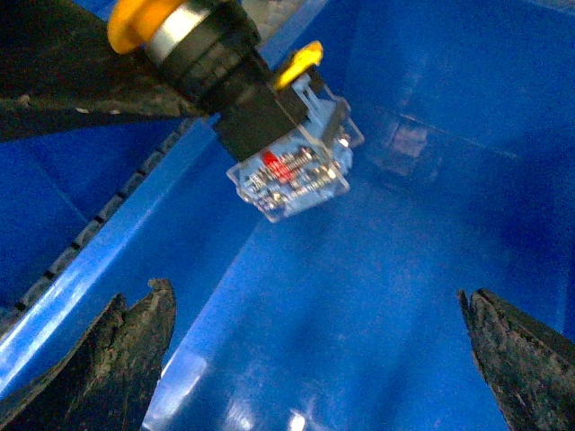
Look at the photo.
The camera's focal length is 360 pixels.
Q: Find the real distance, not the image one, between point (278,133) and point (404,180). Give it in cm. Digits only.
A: 32.0
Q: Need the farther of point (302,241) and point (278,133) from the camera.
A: point (302,241)
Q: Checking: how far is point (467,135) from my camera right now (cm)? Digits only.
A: 45.4
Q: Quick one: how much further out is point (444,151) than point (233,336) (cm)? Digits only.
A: 13.5
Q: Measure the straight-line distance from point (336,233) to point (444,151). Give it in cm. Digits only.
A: 18.9
